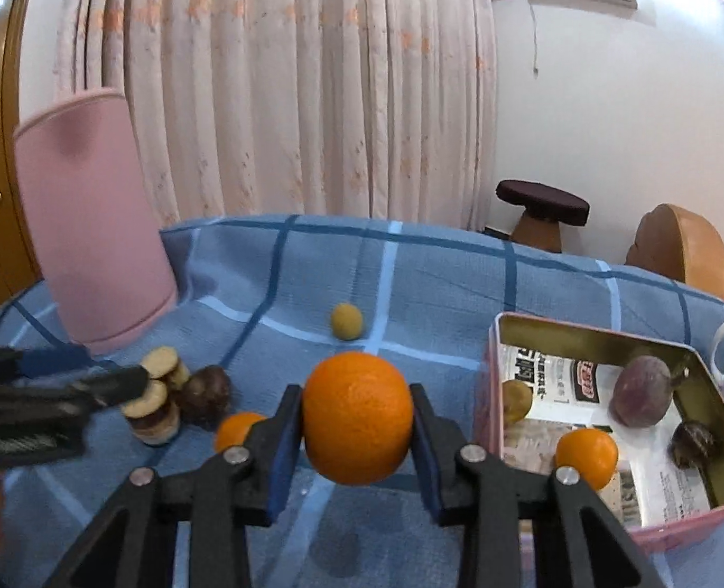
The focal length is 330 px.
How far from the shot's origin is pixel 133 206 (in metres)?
0.23

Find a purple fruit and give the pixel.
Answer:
[642, 392]

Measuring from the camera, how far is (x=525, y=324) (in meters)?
0.20

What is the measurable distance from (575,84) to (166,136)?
242.4 cm

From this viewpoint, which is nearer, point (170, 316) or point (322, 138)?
point (170, 316)

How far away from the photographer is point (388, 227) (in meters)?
0.29

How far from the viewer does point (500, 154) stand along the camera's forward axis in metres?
2.19

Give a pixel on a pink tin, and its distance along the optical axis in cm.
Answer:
(594, 332), 18.8 cm

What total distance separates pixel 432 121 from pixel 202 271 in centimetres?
172.4

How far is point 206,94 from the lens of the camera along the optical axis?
29.80 inches

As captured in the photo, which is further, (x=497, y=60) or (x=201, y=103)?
(x=497, y=60)

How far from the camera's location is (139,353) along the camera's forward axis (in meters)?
0.21

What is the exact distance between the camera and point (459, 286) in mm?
257

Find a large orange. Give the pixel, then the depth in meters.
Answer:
(358, 416), 0.090 meters

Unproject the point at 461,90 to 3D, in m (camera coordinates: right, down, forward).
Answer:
(0.628, -1.283, 1.668)

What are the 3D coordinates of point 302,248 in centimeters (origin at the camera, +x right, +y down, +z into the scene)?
(-5.4, -4.2, 29.3)

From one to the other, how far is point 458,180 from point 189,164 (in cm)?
165.8

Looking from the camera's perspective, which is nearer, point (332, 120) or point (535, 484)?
point (535, 484)

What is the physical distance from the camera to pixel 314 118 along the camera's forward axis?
109.9cm

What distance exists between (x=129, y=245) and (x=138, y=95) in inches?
31.13
